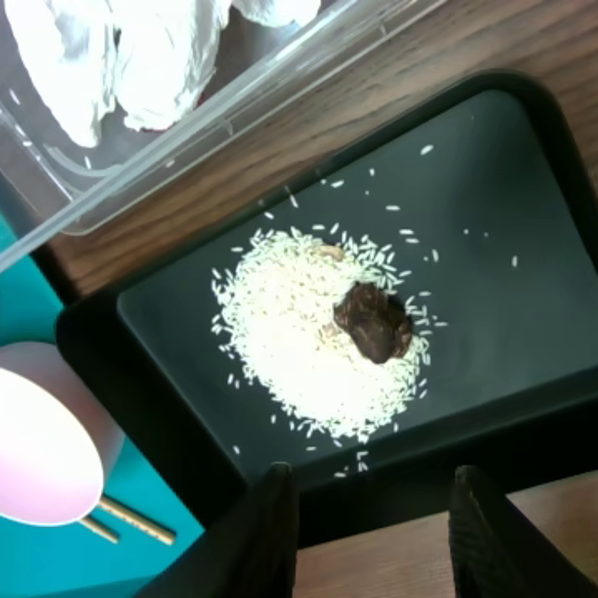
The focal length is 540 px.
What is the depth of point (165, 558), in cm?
40.4
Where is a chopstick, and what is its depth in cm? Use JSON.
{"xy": [163, 534], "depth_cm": 38.7}
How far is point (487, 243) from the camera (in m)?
0.258
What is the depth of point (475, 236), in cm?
25.7
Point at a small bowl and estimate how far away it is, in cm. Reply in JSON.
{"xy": [15, 429], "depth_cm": 30.4}
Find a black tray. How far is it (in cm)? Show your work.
Pixel: (550, 406)
Opposite edges: (290, 181), (427, 513)
Size in the image = √((427 - 290)² + (513 - 181)²) = 359 px
Real size ≈ 19.3 cm
Distance from the camera = focal length × real size / size in the image = 540 × 19.3 / 359 = 29.0 cm
